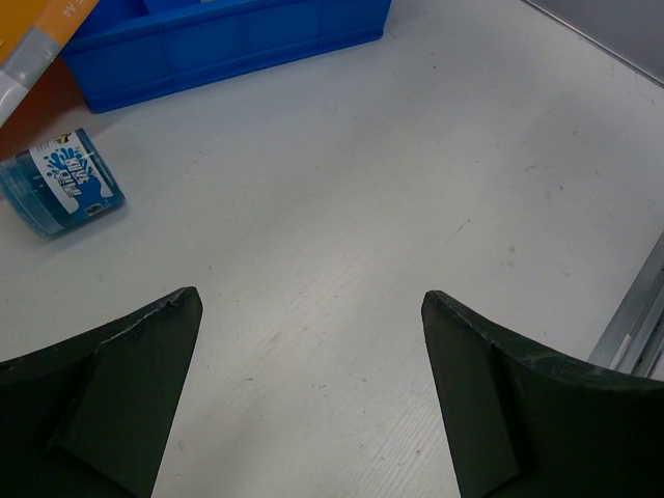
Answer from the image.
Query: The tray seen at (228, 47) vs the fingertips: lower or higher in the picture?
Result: The tray seen at (228, 47) is higher in the picture.
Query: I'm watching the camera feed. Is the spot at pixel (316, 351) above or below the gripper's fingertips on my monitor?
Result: The spot at pixel (316, 351) appears below the gripper's fingertips in the camera image.
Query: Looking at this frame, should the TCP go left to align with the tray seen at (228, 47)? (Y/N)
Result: Y
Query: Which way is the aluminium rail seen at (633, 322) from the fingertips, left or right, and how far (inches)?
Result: 11.3 in right, more or less.
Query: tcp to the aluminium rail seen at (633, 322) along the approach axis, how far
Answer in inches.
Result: Looks like 4.1 in.
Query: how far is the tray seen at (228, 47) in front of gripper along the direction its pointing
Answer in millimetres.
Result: Estimated 326 mm.
